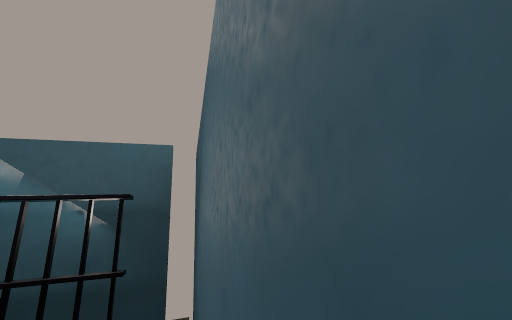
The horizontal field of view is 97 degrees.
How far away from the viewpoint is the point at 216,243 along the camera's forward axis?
0.922m

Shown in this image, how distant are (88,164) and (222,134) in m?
3.036

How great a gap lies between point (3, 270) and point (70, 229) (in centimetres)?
69.6

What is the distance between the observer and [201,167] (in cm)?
216.0

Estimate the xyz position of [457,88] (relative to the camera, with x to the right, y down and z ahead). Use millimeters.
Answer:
(91, -32, 103)

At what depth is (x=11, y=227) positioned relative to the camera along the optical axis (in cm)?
264.1

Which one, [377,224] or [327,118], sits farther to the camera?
[327,118]

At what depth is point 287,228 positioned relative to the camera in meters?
0.274

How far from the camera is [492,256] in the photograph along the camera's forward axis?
9.0 cm

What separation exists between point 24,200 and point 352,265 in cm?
332.2

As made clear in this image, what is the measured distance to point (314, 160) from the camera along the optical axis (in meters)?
0.219

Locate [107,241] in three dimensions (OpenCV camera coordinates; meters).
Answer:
(-1.859, 1.020, 2.863)

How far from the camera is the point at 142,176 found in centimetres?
317.4

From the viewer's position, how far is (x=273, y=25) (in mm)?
341

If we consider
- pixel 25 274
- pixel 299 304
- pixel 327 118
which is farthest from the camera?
pixel 25 274

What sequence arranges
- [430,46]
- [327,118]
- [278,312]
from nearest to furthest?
[430,46]
[327,118]
[278,312]

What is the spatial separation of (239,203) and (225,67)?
20.35 inches

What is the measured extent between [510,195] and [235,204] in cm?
52.2

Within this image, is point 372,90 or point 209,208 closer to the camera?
point 372,90

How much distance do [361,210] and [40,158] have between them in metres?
3.920

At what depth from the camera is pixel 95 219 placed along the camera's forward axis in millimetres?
2889

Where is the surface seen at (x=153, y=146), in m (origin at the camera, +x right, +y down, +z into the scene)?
(-1.489, -0.196, 3.322)
